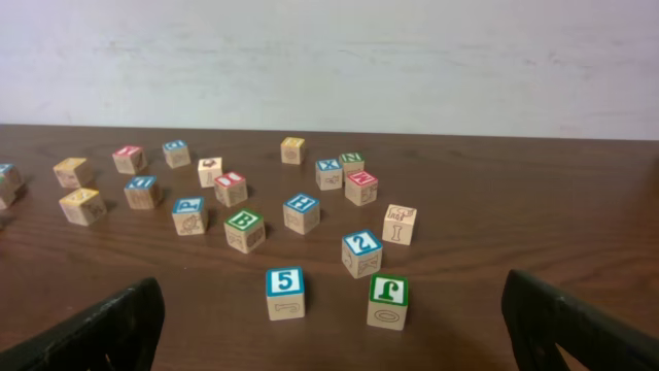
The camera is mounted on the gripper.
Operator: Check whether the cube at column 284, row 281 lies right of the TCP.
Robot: No.
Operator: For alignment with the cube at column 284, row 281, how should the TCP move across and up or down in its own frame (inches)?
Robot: Left 1.4in and down 4.6in.
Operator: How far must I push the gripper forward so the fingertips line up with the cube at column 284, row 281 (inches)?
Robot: 5.7in.
